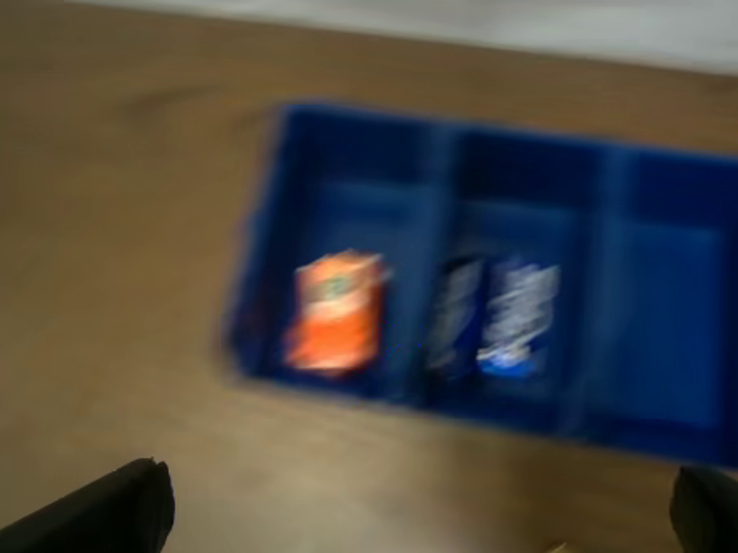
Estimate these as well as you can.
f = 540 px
TCP lateral offset to the blue tray seen at (665, 226)	Right 16 centimeters
gripper approach distance the blue pack seen at (522, 280)	23 centimeters
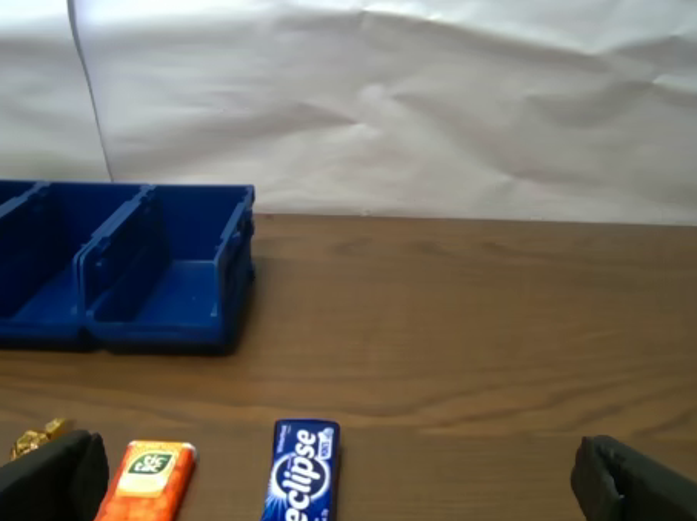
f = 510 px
TCP lateral offset to the orange candy seen at (137, 512)	Left 10 centimeters
gripper approach distance the blue pack seen at (297, 515)	8 centimeters
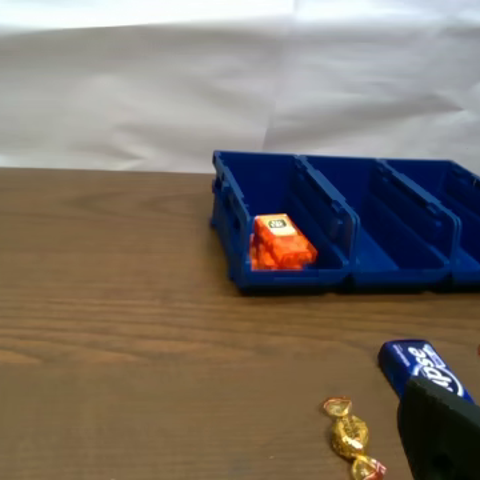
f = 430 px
TCP lateral offset to the orange pack seen at (280, 242)	Right 7 centimeters
gripper approach distance the orange pack seen at (280, 242)	29 centimeters
